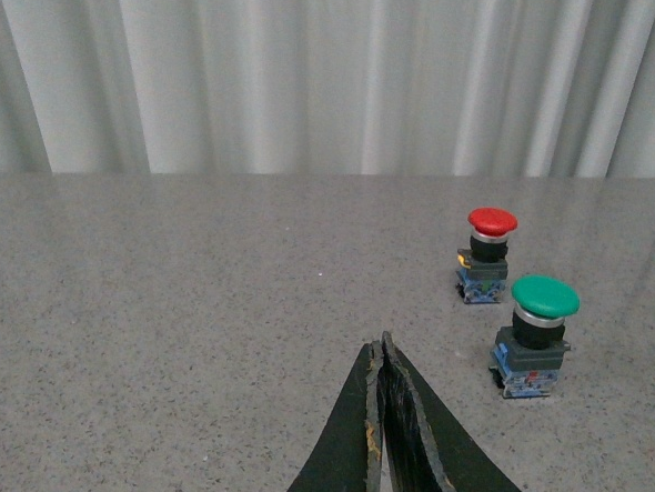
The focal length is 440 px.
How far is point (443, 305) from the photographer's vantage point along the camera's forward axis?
1.231 feet

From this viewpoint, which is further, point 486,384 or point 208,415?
point 486,384

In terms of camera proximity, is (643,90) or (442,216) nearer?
(442,216)

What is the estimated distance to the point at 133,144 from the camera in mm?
680

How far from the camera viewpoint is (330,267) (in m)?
0.431

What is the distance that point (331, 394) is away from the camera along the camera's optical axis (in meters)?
0.286

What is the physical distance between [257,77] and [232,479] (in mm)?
514

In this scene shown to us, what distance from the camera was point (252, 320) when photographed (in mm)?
356

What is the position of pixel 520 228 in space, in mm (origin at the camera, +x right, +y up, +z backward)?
(223, 20, -510)

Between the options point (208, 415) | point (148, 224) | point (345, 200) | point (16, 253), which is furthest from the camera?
point (345, 200)

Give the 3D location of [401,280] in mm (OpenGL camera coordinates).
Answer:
(69, -32, -411)

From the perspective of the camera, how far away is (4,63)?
635mm

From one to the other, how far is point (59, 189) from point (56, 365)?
38.7 cm

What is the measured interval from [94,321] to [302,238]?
0.219m

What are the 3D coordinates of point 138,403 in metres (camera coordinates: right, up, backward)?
(-0.120, -0.100, -0.279)

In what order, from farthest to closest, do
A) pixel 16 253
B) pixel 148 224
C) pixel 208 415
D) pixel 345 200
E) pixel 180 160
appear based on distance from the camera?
pixel 180 160 > pixel 345 200 > pixel 148 224 > pixel 16 253 > pixel 208 415

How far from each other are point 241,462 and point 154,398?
0.257 ft

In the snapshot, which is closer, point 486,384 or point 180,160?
point 486,384

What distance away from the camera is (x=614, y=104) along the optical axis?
620 millimetres

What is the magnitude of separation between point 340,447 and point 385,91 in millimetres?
605

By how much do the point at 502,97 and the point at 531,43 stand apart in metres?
0.074

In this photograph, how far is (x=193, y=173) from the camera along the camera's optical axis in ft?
2.220

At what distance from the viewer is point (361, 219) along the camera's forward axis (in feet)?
1.736
